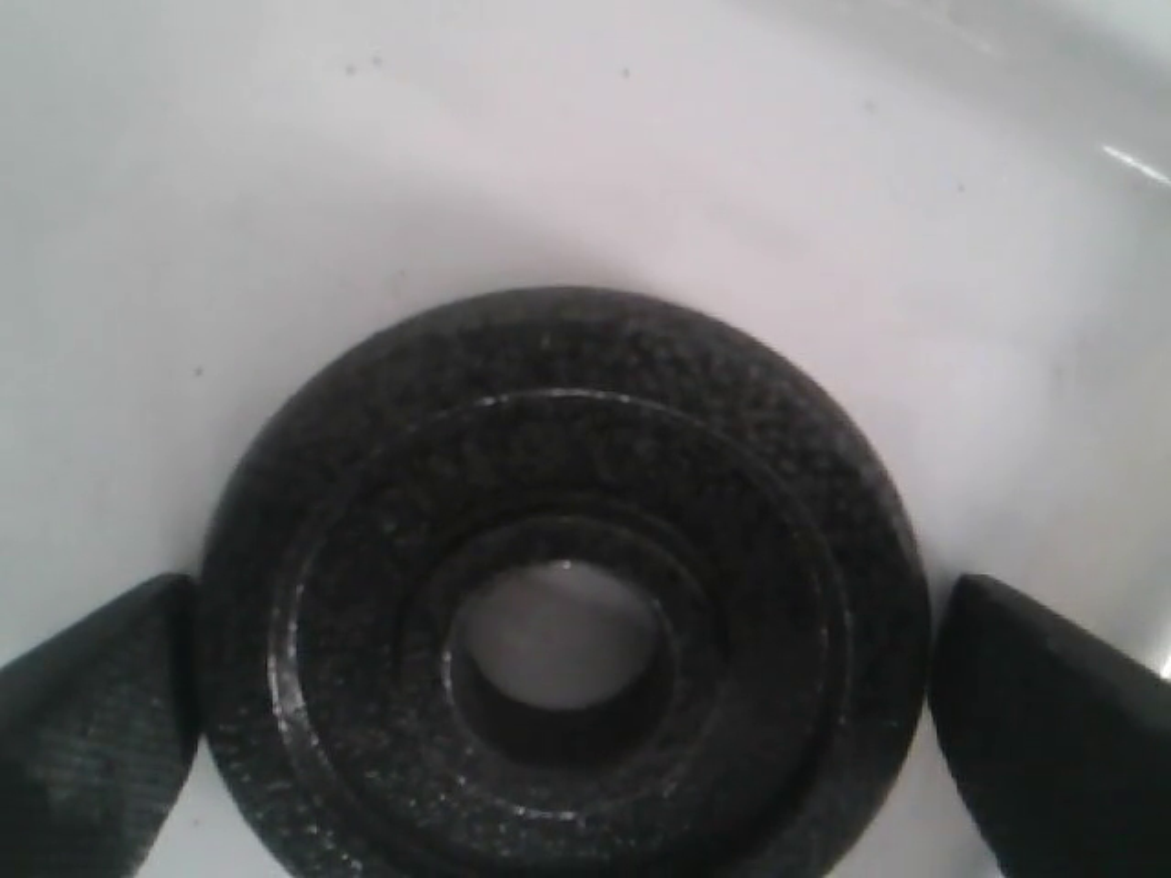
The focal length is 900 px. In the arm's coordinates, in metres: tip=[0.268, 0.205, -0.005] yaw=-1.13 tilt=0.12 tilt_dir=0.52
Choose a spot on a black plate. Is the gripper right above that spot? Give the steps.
Black plate: pixel (569, 476)
Spot straight below the gripper: (578, 640)
Offset right in the picture ≈ -0.002 m
Offset up in the picture ≈ 0.027 m
Picture right, in the arm's axes = (cos(yaw), sin(yaw)) = (cos(-1.13), sin(-1.13)) = (0.427, -0.904)
Picture up, in the arm's axes = (-sin(yaw), cos(yaw)) = (0.904, 0.427)
Move = offset right · picture right + offset up · picture up = -0.002 · (0.427, -0.904) + 0.027 · (0.904, 0.427) = (0.024, 0.013) m
New position = tip + move = (0.268, 0.205) + (0.024, 0.013) = (0.292, 0.218) m
Distance to move = √(0.024² + 0.013²) = 0.027 m
Lined up (within 0.02 m)? 0.027 ≥ 0.02, so no
